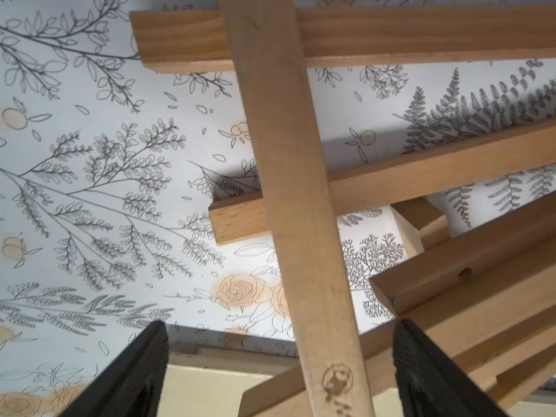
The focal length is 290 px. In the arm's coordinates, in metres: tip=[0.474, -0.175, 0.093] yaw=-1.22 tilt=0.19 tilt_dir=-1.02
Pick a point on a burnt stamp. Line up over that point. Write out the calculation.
Burnt stamp: at (338, 381)
Spot straight below the gripper: (258, 230)
Error right in the picture: about 0.017 m
Error up in the picture: about -0.011 m
Picture right, in the arm's axes = (cos(yaw), sin(yaw)) = (cos(-1.22), sin(-1.22)) = (0.344, -0.939)
Picture up, in the arm's axes = (-sin(yaw), cos(yaw)) = (0.939, 0.344)
Move = error right * picture right + error up * picture up = 0.017 * (0.344, -0.939) + (-0.011) * (0.939, 0.344) = (-0.004, -0.020) m
Target = tip + move = (0.474, -0.175) + (-0.004, -0.020) = (0.470, -0.195) m
Distance to move = sqrt((-0.004)^2 + (-0.020)^2) = 0.02040 m
Already lined up (within 0.02 m)? 0.02040 >= 0.02, so no
